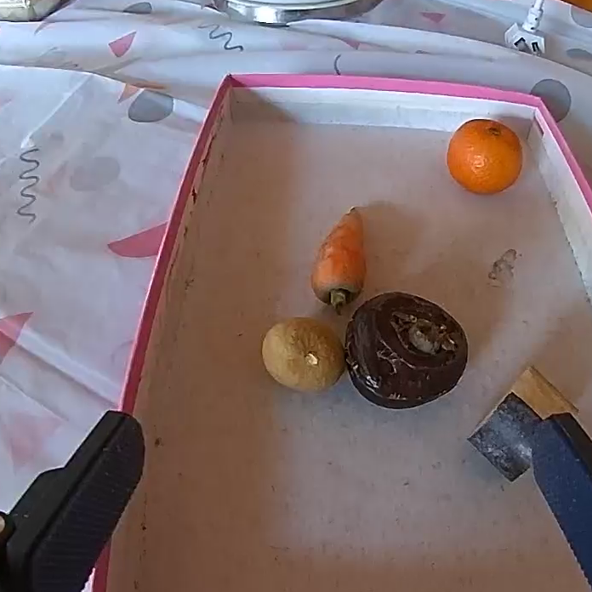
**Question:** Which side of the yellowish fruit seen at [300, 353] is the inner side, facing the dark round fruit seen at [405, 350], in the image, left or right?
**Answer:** Right.

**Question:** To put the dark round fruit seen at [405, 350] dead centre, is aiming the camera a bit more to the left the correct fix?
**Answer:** No.

